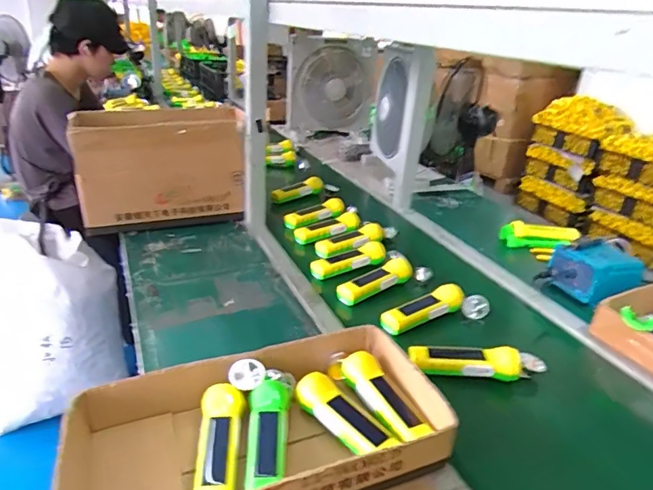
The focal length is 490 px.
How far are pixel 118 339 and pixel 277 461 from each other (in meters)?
1.043

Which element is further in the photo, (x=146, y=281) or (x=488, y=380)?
(x=146, y=281)

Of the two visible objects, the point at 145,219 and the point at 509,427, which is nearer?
the point at 509,427

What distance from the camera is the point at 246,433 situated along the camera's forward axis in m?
0.608

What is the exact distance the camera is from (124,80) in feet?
8.444

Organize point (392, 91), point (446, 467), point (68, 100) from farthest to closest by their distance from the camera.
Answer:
point (392, 91), point (68, 100), point (446, 467)

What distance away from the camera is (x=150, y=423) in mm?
632

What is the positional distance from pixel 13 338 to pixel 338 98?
56.93 inches

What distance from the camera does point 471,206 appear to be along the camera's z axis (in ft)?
4.762

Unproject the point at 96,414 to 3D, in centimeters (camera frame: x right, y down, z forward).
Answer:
(-28.5, 21.0, 60.3)

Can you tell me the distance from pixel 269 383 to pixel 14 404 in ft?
3.721

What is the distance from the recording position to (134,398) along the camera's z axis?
2.024 feet

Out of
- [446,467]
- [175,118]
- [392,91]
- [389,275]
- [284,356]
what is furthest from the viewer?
[392,91]

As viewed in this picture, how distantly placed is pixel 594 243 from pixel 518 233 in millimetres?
197

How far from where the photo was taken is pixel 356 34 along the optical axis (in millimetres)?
1911

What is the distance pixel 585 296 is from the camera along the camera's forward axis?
955 mm

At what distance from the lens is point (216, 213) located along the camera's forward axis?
1205 mm

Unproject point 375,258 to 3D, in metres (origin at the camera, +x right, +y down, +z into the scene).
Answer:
(0.108, 0.029, 1.082)

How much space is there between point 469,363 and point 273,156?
3.823 ft

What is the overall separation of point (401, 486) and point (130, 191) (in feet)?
2.831

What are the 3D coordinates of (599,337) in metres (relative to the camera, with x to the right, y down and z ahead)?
(0.470, 0.159, 0.838)

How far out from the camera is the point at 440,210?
1.379 metres

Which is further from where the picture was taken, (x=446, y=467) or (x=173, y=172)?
(x=173, y=172)
